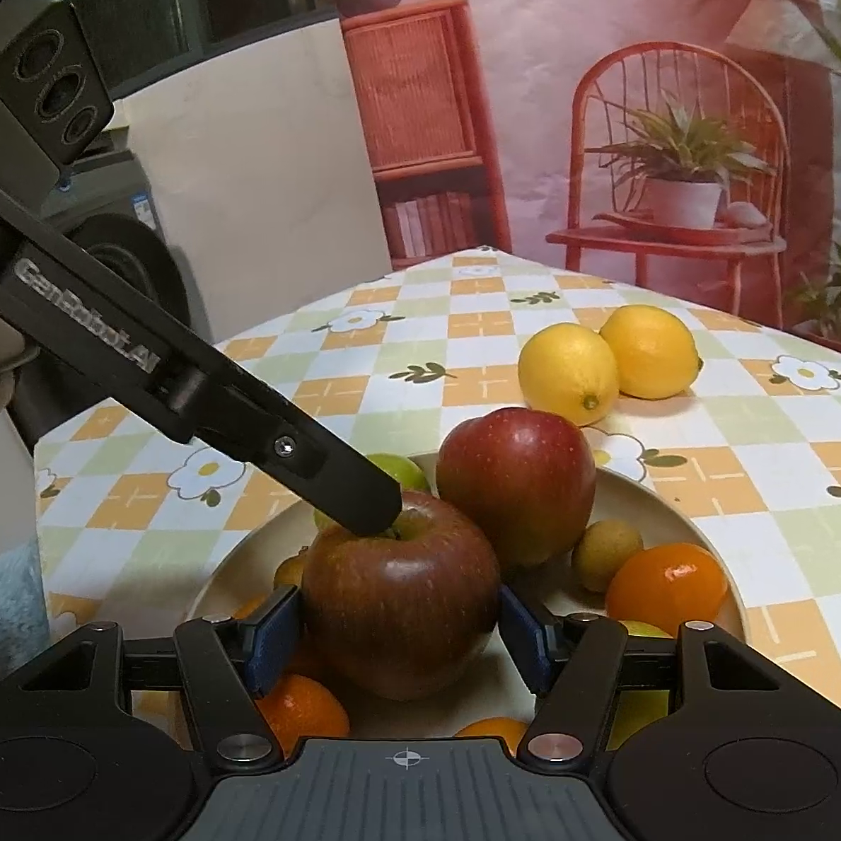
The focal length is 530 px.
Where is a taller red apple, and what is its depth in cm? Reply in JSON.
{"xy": [517, 484], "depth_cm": 16.8}
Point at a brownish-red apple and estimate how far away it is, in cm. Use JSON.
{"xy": [399, 605], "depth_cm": 12.1}
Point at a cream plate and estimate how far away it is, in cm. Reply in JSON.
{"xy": [673, 513], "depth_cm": 18.5}
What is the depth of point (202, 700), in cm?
6.7
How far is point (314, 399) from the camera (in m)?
0.37
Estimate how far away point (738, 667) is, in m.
0.07
